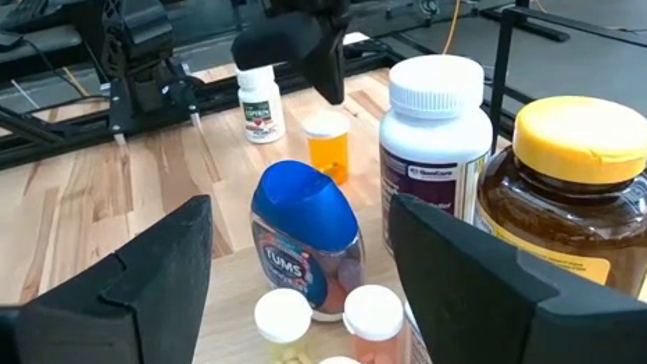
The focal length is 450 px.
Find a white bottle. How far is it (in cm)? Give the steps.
Pixel: (258, 88)
Edges: (242, 108), (280, 101)
Span in the image = sqrt((280 - 242)**2 + (108 - 101)**2) = 39 px
Actual span ~ 4.6 cm
Depth = focal length * actual span / span in the image = 450 * 4.6 / 39 = 53.1 cm
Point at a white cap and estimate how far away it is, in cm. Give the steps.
Pixel: (438, 81)
Edges: (390, 87), (483, 87)
Span in the image = 483 - 390 = 93 px
Actual span ~ 4.8 cm
Depth = focal length * actual span / span in the image = 450 * 4.8 / 93 = 23.2 cm
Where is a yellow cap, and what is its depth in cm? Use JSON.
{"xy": [582, 136], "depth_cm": 16.8}
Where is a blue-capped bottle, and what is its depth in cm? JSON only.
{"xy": [304, 225], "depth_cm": 23.1}
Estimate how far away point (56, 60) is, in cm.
88.0
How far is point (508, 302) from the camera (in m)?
0.062
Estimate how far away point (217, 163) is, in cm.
52.6
